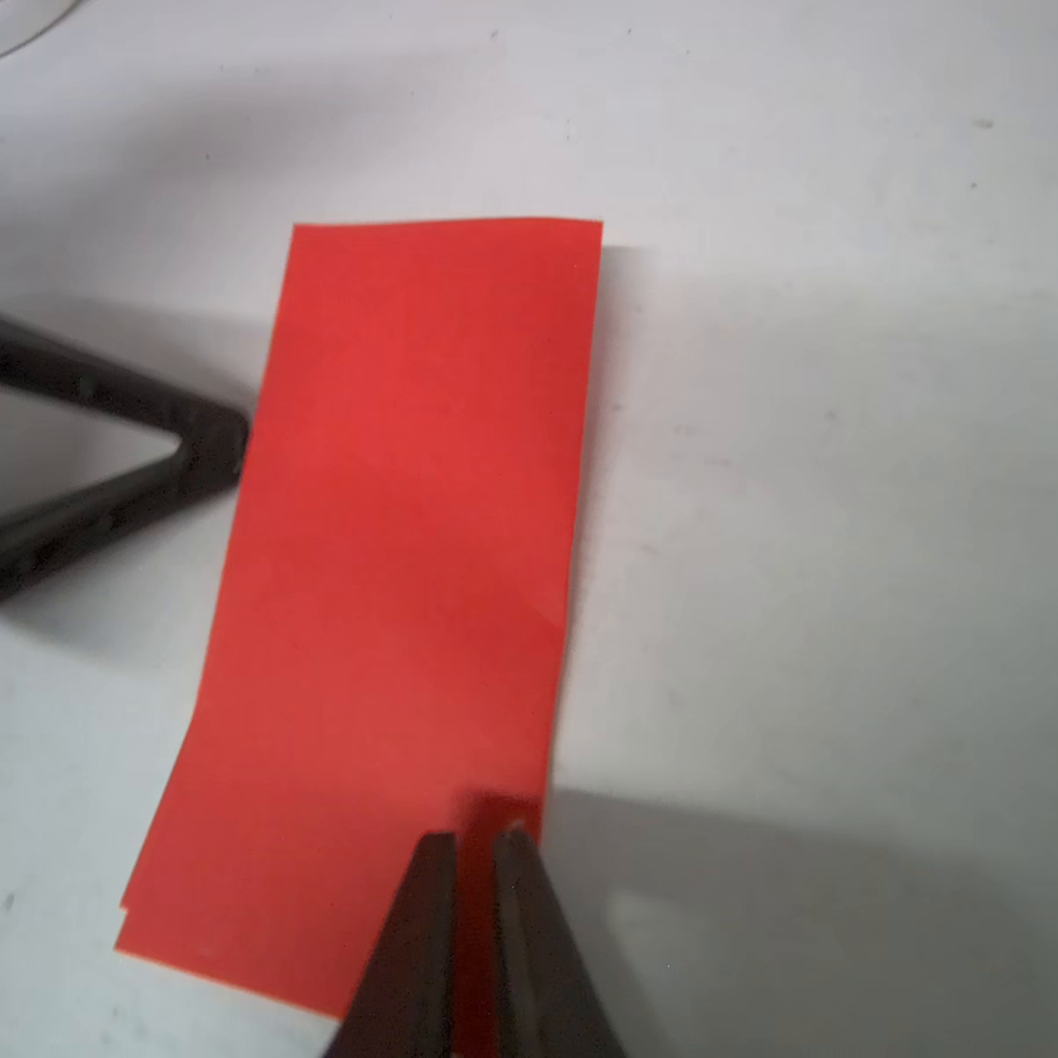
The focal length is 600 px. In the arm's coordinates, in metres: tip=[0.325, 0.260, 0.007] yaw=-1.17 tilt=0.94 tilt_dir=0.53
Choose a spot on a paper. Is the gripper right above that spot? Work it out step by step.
Paper: at (379, 685)
Where the gripper would land: (474, 861)
Error right in the image ≈ -0.017 m
Error up in the image ≈ 0.027 m
Image right, in the arm's axes = (cos(yaw), sin(yaw)) = (cos(-1.17), sin(-1.17)) = (0.390, -0.921)
Image up, in the arm's axes = (-sin(yaw), cos(yaw)) = (0.921, 0.390)
Move = error right × image right + error up × image up = -0.017 × (0.390, -0.921) + 0.027 × (0.921, 0.390) = (0.018, 0.026) m
Goal = tip + move = (0.325, 0.260) + (0.018, 0.026) = (0.343, 0.286) m
Distance to move = √(0.018² + 0.026²) = 0.032 m
Lined up (within 0.02 m)? 0.032 ≥ 0.02, so no
